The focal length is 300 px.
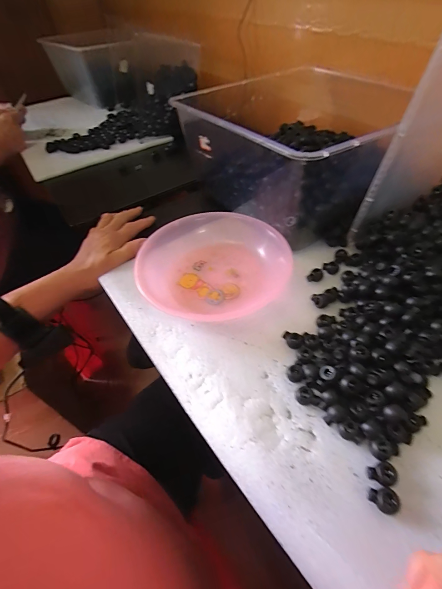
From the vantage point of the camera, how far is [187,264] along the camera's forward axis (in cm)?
42.6

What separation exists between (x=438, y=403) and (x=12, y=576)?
13.41 inches

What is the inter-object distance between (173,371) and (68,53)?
2.968ft

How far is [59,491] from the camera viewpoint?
0.687ft

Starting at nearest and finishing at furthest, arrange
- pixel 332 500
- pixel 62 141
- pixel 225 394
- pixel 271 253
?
pixel 332 500, pixel 225 394, pixel 271 253, pixel 62 141

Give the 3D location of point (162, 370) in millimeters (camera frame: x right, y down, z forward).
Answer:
(-65, 85, 339)

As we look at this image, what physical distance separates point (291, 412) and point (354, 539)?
0.328 ft

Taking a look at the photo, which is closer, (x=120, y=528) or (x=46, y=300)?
(x=120, y=528)

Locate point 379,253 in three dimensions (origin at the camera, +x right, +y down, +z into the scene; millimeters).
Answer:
(205, -53, 395)

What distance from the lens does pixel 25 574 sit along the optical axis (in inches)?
6.51

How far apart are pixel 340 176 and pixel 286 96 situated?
0.855 ft

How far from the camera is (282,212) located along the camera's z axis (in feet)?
1.322

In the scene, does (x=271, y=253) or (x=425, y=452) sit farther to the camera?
(x=271, y=253)

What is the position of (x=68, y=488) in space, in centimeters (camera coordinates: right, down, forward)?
(-10.8, 13.7, 21.6)

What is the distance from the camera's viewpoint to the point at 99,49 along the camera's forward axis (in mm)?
772

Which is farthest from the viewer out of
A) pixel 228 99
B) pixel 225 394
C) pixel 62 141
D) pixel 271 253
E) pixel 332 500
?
pixel 62 141

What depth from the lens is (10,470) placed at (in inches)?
8.06

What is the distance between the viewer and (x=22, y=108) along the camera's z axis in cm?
74.9

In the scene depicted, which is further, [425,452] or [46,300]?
[46,300]

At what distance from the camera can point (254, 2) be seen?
619 millimetres

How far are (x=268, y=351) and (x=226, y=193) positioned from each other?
0.279 m

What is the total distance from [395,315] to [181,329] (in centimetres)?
23.6

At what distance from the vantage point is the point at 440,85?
32.3 cm
